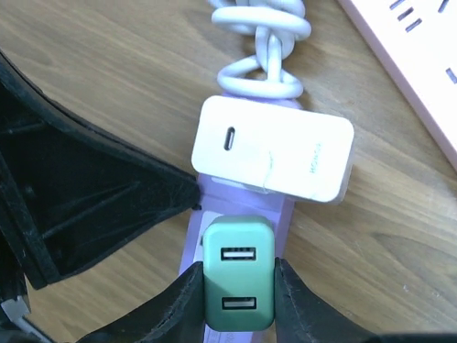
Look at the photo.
Toward the green USB plug in the image: is the white charger moved up or down?
=> down
Compared with 1 cm, is the white charger wider?
=> yes
Is the green USB plug wider than 1.5 cm in width?
=> yes
